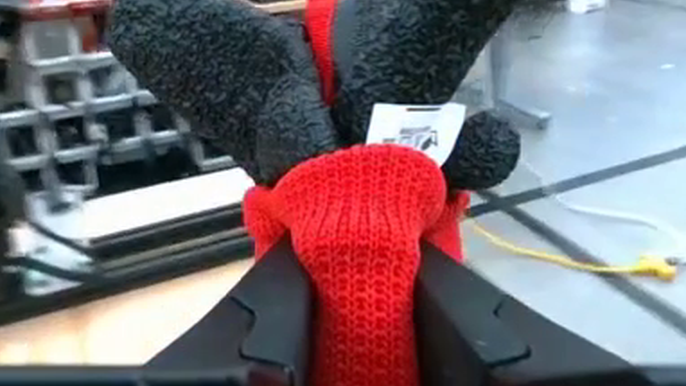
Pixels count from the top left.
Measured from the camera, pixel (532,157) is 2.70 metres away.
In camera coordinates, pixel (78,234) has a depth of 0.53 metres.
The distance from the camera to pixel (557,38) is 4.40 metres.
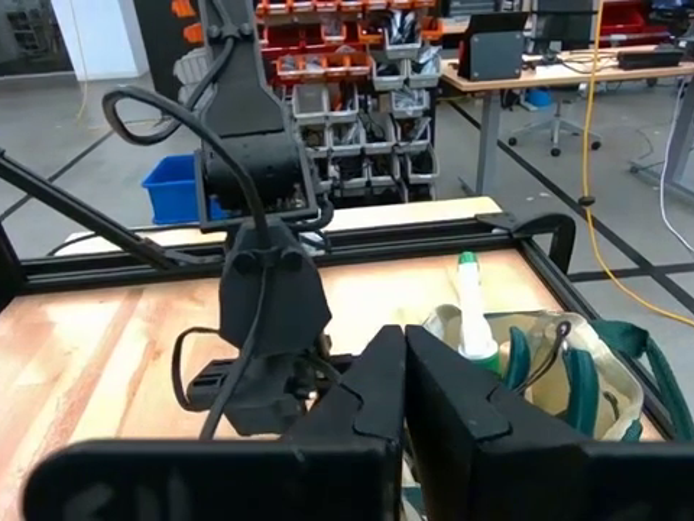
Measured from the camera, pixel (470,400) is 0.07 metres away.
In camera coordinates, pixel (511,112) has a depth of 4.36 metres.
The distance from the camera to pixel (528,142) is 3.71 metres.
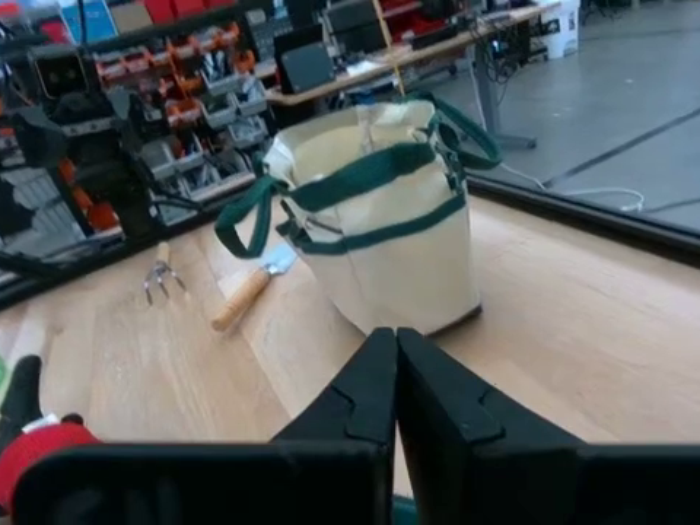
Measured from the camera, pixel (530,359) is 0.31 metres away.
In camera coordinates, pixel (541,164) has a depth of 2.76 metres.
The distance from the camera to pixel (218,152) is 2.38 metres.
